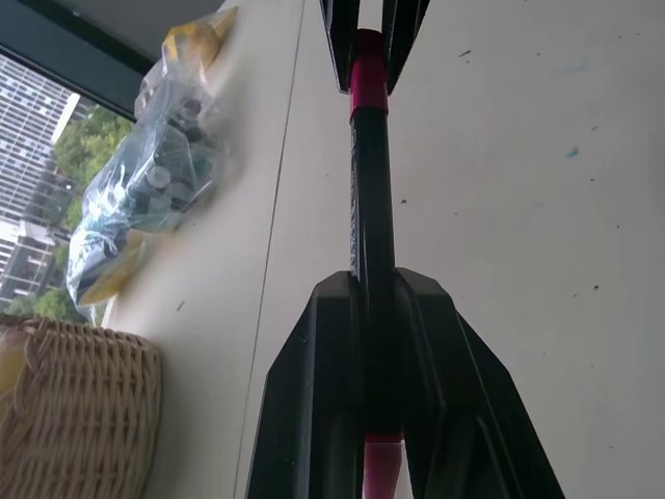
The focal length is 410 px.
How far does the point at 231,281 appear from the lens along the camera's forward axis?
12.72 inches

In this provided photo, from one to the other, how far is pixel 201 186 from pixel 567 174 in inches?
12.39

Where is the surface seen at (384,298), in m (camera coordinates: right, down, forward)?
(0.011, 0.010, 0.085)

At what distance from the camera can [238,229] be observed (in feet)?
1.141

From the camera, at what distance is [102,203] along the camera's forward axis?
431mm

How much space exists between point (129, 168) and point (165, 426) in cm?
26.0

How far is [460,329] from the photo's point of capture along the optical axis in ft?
0.225

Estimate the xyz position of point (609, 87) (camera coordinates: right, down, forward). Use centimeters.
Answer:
(10.6, -6.3, 15.5)

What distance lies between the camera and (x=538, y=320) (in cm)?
14.4

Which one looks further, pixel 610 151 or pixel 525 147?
pixel 525 147

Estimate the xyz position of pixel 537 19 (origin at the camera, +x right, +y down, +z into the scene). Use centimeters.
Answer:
(9.8, -11.1, 19.2)

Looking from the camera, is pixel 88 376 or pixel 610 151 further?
pixel 88 376

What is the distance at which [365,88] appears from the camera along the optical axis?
11.1 cm

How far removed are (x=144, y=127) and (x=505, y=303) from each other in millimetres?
414

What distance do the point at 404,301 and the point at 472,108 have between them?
15.7 centimetres

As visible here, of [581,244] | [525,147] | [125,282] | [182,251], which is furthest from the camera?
[125,282]

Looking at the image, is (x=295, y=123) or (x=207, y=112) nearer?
(x=295, y=123)

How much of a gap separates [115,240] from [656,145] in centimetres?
43.9

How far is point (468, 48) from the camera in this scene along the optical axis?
0.219 meters

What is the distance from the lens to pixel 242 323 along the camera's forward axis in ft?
0.943

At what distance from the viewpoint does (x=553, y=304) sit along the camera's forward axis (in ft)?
0.467

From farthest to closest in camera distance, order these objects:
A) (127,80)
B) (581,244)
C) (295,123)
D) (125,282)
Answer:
(127,80) > (125,282) > (295,123) > (581,244)

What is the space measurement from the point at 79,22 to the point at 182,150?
0.681 meters
